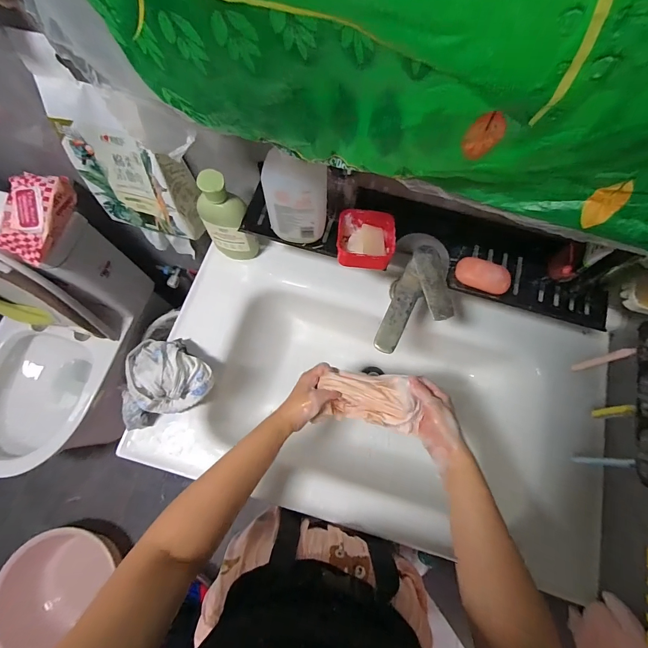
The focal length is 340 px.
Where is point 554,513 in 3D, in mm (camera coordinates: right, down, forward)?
(400, 328, 583)

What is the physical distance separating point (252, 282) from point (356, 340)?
0.925 feet

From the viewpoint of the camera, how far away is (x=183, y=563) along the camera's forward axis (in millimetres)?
356

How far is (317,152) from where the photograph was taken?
285mm

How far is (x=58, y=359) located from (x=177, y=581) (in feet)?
3.783

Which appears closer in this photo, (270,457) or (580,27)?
(580,27)

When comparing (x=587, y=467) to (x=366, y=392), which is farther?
(x=587, y=467)

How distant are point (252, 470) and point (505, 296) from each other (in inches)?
17.93

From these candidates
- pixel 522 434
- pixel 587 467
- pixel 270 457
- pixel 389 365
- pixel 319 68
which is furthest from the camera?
pixel 389 365

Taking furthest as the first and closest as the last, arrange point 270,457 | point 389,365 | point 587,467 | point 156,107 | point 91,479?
point 91,479, point 389,365, point 587,467, point 270,457, point 156,107

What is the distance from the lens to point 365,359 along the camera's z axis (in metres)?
0.821

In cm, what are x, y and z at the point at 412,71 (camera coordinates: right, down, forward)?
(4.9, -14.0, 18.7)

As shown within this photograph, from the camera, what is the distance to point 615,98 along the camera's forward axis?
7.00 inches

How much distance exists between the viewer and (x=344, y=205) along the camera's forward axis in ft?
1.741

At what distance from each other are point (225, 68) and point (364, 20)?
89 millimetres

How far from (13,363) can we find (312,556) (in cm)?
117.6

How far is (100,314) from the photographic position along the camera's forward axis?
959 millimetres

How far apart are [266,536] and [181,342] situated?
35.5 centimetres

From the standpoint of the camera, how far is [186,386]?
0.570 m

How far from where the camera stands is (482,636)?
346 mm

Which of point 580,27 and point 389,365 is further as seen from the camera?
point 389,365

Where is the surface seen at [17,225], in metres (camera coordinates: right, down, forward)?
(-0.640, -0.207, 0.725)

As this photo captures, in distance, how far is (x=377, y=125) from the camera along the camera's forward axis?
23.7 centimetres
